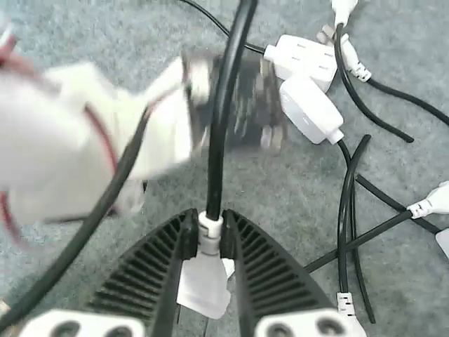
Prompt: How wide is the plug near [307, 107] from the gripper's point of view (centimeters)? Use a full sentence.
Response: The span of the plug near [307, 107] from edge to edge is 3.2 centimeters.

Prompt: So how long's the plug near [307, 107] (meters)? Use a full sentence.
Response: At full length, the plug near [307, 107] measures close to 0.056 meters.

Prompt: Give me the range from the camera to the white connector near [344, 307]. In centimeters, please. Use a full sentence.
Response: The z-distance from the camera to the white connector near [344, 307] is 21.3 centimeters.

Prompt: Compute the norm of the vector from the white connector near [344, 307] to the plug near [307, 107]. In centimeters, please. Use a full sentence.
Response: The segment joining the white connector near [344, 307] and the plug near [307, 107] has a length of 13.8 centimeters.

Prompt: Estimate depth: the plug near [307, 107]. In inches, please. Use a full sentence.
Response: The distance from the camera to the plug near [307, 107] is 8.8 inches.

